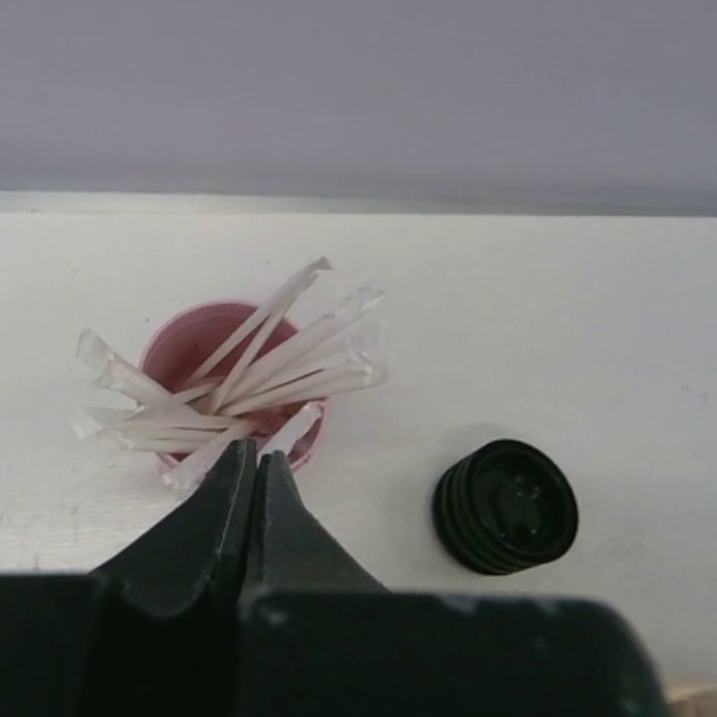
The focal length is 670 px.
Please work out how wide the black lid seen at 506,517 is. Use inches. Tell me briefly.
roughly 3.9 in
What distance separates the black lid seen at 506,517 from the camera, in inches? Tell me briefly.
Looks like 18.5 in.
